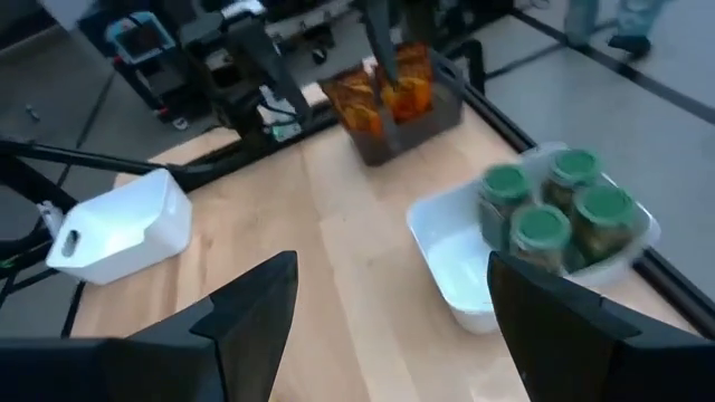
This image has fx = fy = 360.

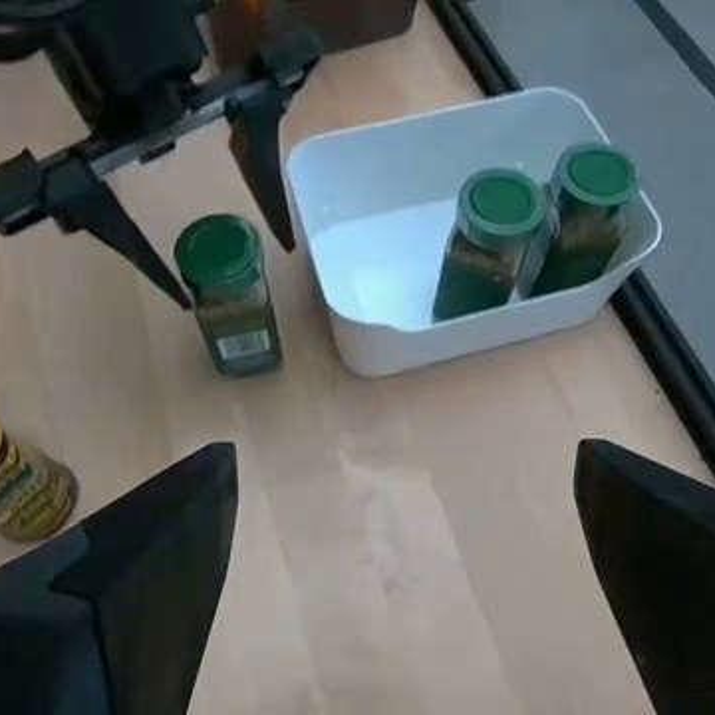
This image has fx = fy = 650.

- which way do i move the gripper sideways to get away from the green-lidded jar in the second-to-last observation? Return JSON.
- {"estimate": "left"}
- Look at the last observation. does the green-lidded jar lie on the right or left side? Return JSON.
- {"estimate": "left"}
